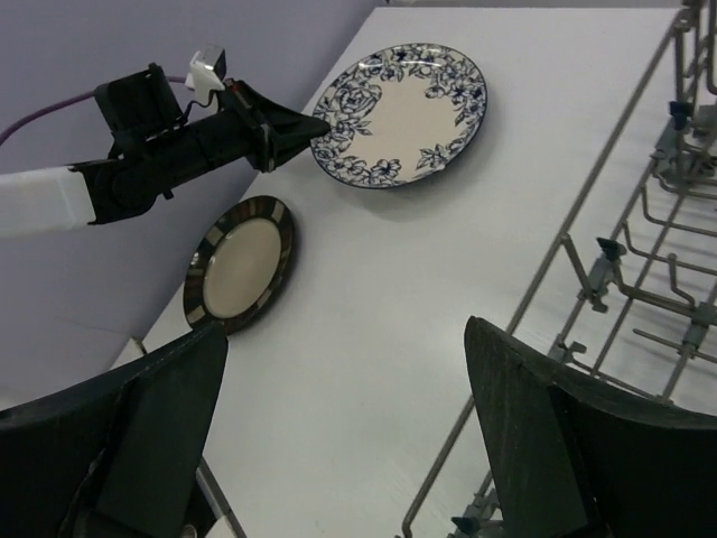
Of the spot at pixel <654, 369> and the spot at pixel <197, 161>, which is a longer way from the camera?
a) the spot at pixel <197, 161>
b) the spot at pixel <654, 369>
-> a
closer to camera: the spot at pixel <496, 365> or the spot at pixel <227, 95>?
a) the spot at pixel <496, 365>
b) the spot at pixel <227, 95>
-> a
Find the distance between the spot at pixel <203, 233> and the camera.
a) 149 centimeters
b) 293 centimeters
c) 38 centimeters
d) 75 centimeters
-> d
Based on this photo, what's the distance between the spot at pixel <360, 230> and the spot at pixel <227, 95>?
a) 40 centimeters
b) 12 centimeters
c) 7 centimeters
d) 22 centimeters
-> d
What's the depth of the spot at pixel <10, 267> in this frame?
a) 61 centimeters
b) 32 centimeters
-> a
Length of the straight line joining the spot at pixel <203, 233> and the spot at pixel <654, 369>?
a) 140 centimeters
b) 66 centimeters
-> b
